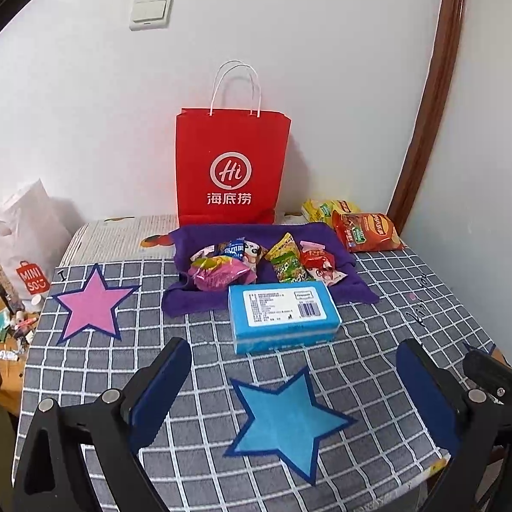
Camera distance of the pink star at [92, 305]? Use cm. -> 35.7cm
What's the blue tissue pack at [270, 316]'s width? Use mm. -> 97mm
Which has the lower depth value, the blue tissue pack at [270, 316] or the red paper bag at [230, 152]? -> the blue tissue pack
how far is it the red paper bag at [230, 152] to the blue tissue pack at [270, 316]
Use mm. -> 328mm
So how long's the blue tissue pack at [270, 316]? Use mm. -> 158mm
